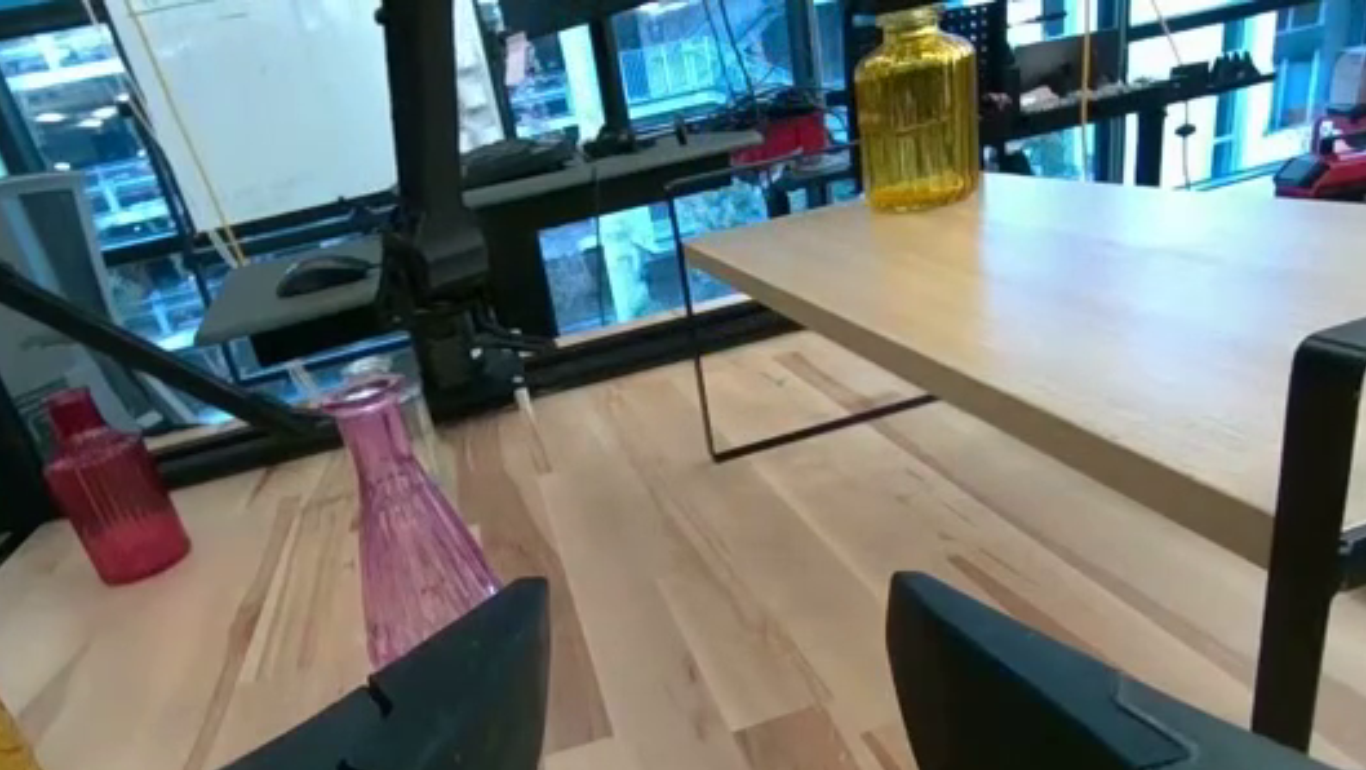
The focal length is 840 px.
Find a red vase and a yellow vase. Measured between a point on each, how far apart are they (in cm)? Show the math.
Red vase: pixel (101, 476), depth ≈ 53.1 cm
Yellow vase: pixel (917, 73), depth ≈ 41.9 cm
Offset across the image ≈ 52.7 cm
Depth offset = 53.1 − 41.9 = 11.2 cm
Total distance = √(offset across the image² + depth offset²) = √(52.7² + 11.2²) = 53.9 cm
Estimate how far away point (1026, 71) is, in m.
2.79
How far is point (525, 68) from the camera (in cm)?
307.3
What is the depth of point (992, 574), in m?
0.39
